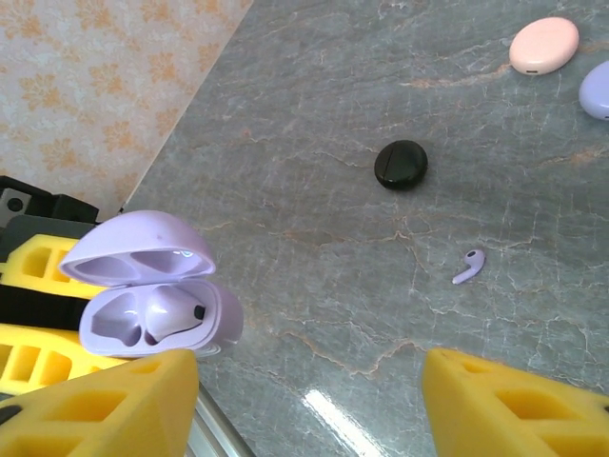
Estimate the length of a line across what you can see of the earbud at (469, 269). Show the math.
Real size ~ 2.8 cm
Opposite edges: (463, 282), (479, 250)
Size in the image = sqrt((479 - 463)**2 + (282 - 250)**2) = 36 px
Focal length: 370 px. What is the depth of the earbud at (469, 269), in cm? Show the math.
Depth = focal length * real size / size in the image = 370 * 2.8 / 36 = 28.8 cm
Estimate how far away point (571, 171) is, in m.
0.279
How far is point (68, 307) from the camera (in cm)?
15.7
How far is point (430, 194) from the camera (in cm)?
33.3
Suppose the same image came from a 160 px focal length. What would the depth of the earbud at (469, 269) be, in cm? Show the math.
Depth = focal length * real size / size in the image = 160 * 2.8 / 36 = 12.4 cm
